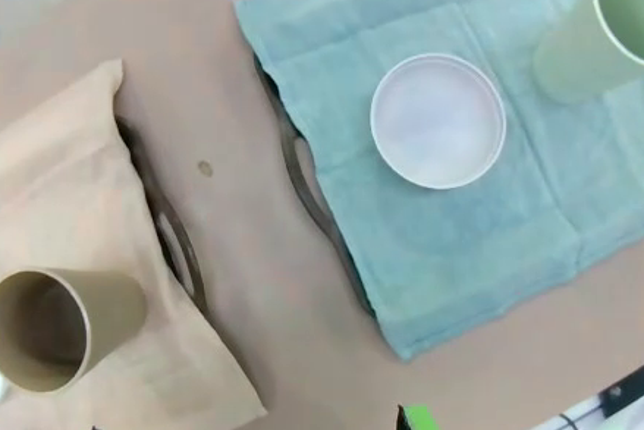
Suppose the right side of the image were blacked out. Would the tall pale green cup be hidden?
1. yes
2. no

1

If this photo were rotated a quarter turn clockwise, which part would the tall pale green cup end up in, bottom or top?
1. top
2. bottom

2

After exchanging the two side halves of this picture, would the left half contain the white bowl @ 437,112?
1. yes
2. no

1

